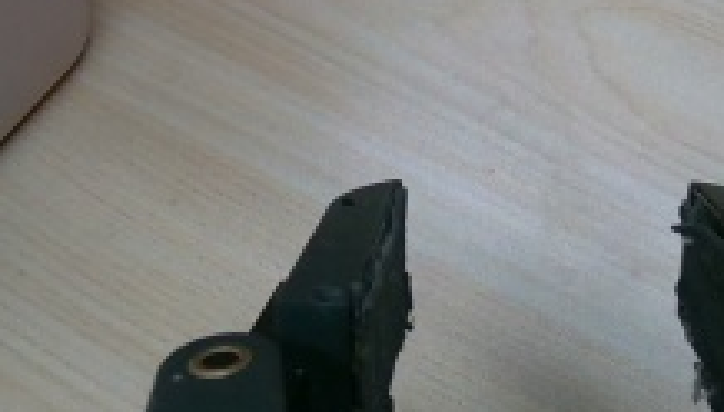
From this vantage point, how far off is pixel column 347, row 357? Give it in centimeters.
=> Around 7.2 cm.
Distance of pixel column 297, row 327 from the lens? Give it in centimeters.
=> The camera is 7.2 cm from pixel column 297, row 327.
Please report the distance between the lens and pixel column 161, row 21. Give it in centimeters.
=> 17.8 cm.
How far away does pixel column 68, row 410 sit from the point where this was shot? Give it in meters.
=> That's 0.143 m.
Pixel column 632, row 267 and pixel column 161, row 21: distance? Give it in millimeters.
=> approx 121 mm
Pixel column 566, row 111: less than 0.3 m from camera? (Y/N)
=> Y
